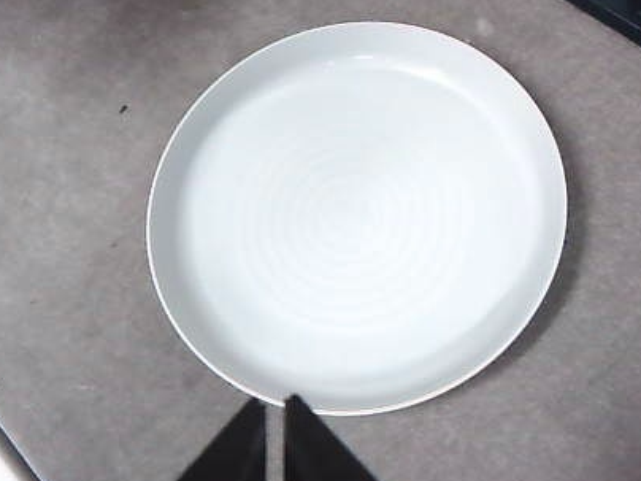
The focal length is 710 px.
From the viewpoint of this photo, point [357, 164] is 13.3 in away.
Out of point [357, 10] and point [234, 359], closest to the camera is point [234, 359].
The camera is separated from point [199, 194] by 13.6 in.
